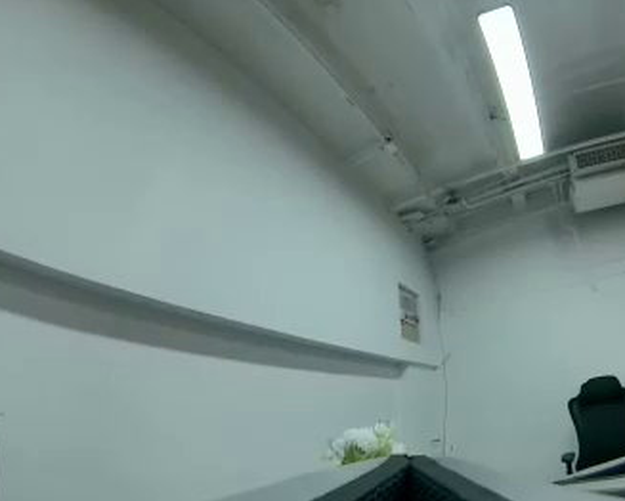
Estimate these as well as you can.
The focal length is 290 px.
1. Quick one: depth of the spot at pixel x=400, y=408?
2.160 metres.
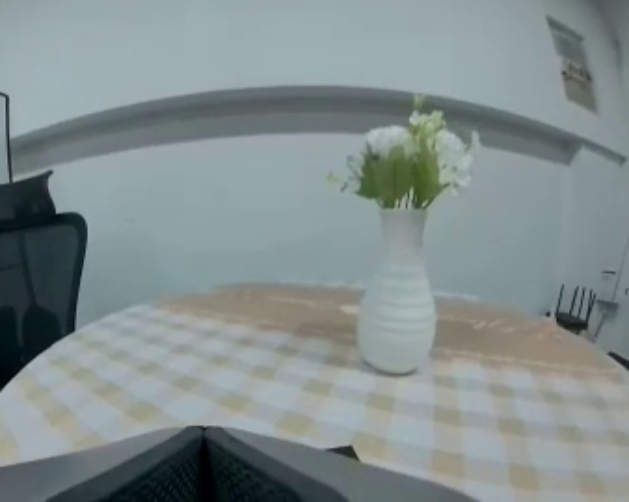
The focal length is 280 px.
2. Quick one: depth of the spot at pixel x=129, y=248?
1.158 metres.
